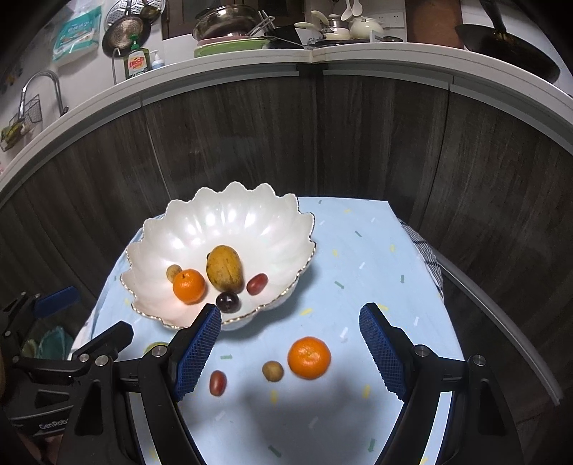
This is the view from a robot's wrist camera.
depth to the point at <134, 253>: 27.7 cm
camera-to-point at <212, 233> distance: 37.7 cm
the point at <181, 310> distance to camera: 26.3 cm
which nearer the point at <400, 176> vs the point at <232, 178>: The point at <400, 176>
